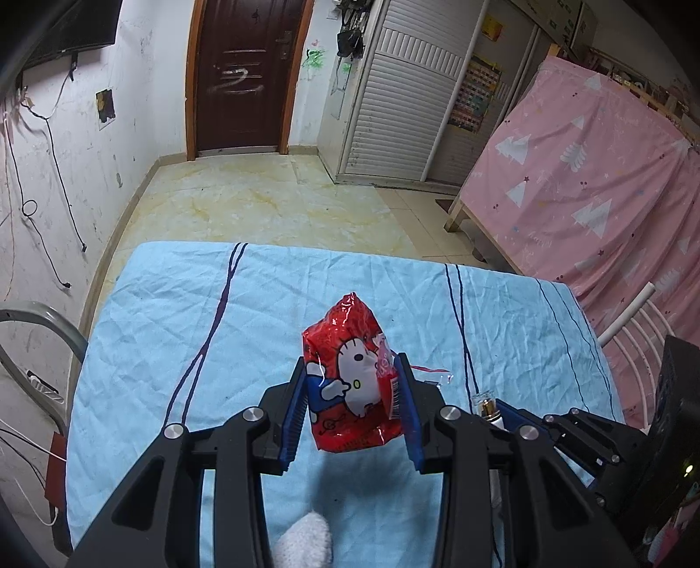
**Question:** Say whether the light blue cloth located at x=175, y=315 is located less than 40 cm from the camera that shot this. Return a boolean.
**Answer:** true

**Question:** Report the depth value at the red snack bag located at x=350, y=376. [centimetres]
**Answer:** 10.2

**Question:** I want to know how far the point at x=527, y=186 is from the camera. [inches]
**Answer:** 44.9

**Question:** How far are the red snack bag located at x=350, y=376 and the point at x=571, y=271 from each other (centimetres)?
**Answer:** 140.1

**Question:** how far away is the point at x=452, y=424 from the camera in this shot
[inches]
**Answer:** 2.8

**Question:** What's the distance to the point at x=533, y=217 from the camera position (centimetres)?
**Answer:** 115.1

